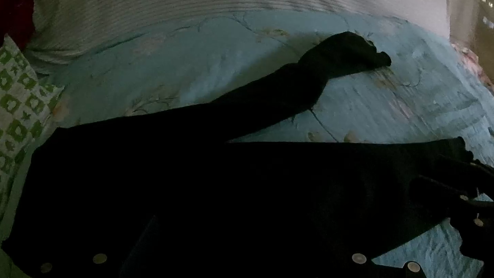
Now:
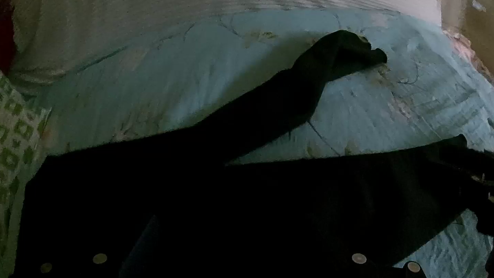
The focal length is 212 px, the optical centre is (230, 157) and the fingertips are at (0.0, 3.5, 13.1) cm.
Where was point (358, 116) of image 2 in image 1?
[359, 111]
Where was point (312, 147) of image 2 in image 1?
[313, 133]
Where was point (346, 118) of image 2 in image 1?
[347, 112]
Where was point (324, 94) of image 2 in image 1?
[328, 88]
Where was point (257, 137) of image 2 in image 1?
[262, 119]
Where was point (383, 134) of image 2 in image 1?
[382, 129]
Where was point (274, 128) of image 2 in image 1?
[277, 111]
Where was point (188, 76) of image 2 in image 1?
[200, 64]
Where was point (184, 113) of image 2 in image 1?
[194, 96]
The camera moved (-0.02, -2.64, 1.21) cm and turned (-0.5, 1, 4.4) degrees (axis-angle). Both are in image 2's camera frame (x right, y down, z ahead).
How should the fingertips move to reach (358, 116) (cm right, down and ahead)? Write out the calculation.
Match in image 1: (359, 111)
Lens distortion: too large to triangulate
Depth by eye ≈ 25.2 cm
Right of the camera ≈ 17.7 cm
Down from the camera ≈ -5.6 cm
Offset = (right, down, depth) − fingertips = (17.7, -5.6, 25.2) − (0.0, 3.5, 13.1) = (17.7, -9.1, 12.1) cm
Is that point where the fingertips would close? no
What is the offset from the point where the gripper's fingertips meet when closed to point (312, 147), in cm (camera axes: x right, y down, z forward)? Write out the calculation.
Match in image 1: (313, 133)
Lens distortion: small
Without the rotation = (313, 133) rotated by (0.5, -1, -4.4) degrees = (307, 125)
Shift in y = 125 − 147 = -22 px
Pixels from centre = 125 − 157 = -32 px
Depth = (focal length × move down − pixels from centre × move ahead) / shift = (212 × (-2.64) − (-32) × 1.21) / (-22) = (-559.68 − (-38.72)) / (-22) = -520.96 / (-22) = 23.7 cm
Right of the camera ≈ 9.6 cm
Down from the camera ≈ -1.2 cm
Offset = (right, down, depth) − fingertips = (9.6, -1.2, 23.7) − (0.0, 3.5, 13.1) = (9.6, -4.7, 10.6) cm
Is that point where the fingertips would close? no
